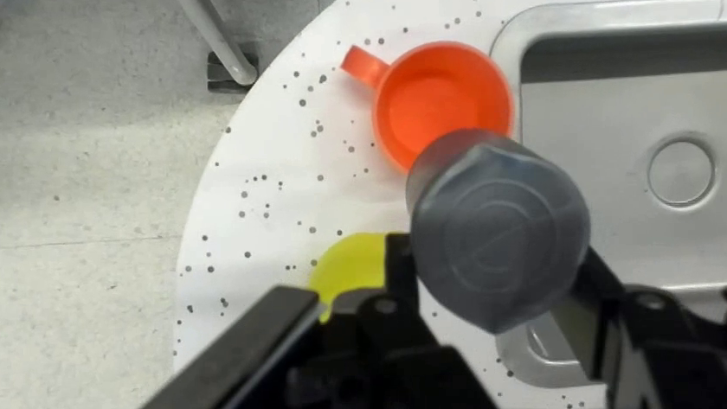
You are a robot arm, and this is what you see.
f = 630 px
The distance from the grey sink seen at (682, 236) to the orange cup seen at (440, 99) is 7.2 inches.
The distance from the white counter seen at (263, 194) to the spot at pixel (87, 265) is 26.7 inches.
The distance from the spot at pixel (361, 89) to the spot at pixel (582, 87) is 5.5 inches.
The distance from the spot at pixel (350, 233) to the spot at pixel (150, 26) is 25.5 inches.
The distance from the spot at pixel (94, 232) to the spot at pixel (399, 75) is 28.5 inches.
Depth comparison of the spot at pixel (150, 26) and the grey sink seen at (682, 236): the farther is the spot at pixel (150, 26).
